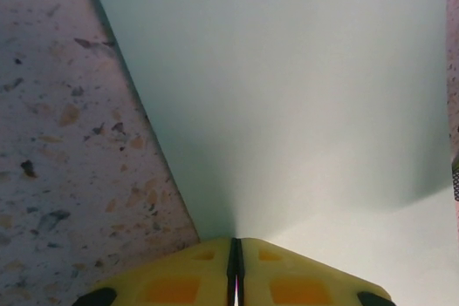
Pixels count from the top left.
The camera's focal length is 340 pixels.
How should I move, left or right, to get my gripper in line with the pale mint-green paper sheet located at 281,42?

Right

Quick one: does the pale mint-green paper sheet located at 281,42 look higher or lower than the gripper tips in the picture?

Higher

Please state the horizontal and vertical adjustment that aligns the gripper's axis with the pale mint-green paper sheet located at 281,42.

Right 1.0 cm, up 5.4 cm

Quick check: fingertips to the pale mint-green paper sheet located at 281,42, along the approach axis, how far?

1.5 cm

